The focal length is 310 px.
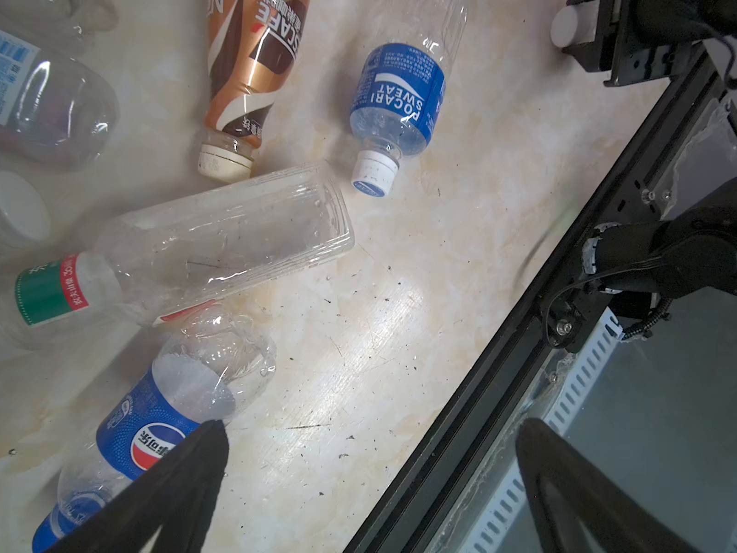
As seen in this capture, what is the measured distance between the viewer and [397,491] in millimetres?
276

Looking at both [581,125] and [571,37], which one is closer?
[571,37]

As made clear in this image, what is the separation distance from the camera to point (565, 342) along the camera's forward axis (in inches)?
12.26

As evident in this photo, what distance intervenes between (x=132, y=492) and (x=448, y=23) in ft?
0.915

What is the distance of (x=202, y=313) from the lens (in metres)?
0.189

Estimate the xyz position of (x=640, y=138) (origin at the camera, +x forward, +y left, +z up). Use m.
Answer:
(0.358, -0.323, 0.153)

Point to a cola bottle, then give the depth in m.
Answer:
(137, 431), 0.168 m

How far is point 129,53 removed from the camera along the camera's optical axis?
0.204 meters

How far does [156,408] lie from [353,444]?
0.153 meters

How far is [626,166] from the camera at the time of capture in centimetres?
35.0

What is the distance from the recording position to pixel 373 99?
0.665ft

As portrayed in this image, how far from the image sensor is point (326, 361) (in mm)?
253

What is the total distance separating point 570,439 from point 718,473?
267 millimetres

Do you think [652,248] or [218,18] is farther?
[652,248]

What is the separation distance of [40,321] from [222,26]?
18.0cm

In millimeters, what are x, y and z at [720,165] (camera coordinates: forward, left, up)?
(394, -460, 136)

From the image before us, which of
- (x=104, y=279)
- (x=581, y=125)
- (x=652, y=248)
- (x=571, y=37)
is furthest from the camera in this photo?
(x=581, y=125)

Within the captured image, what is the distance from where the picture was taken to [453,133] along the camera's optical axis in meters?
0.282
